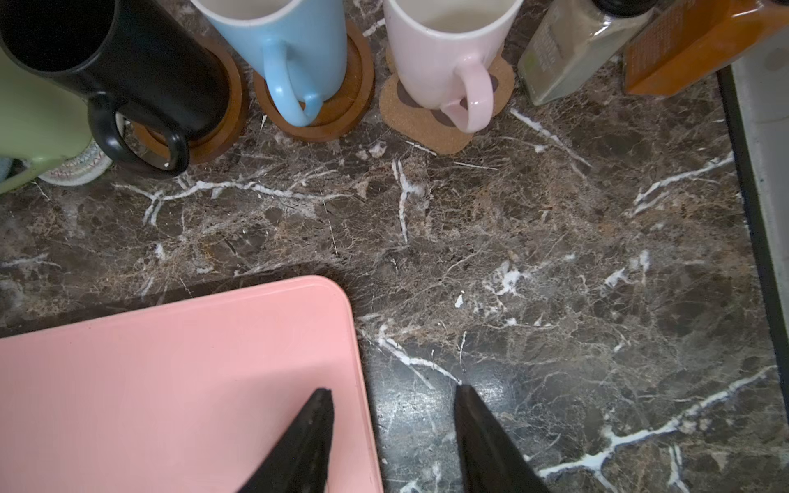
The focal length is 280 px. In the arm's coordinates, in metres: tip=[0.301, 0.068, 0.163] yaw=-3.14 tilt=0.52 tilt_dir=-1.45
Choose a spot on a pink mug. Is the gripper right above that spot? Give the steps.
Pink mug: at (430, 56)
Where the gripper would land: (403, 314)
Offset right in the picture: about 0.019 m
Offset up in the picture: about 0.153 m
Picture right, in the arm's axes = (cos(yaw), sin(yaw)) = (cos(-3.14), sin(-3.14)) = (-1.000, -0.002)
Picture up, in the arm's axes = (-sin(yaw), cos(yaw)) = (0.002, -1.000)
Move = offset right * picture right + offset up * picture up = 0.019 * (-1.000, -0.002) + 0.153 * (0.002, -1.000) = (-0.019, -0.153) m
New position = tip + move = (0.301, 0.068) + (-0.019, -0.153) = (0.282, -0.085) m
Distance to move = sqrt((-0.019)^2 + (-0.153)^2) = 0.154 m
Lined up (within 0.02 m)? 0.154 >= 0.02, so no
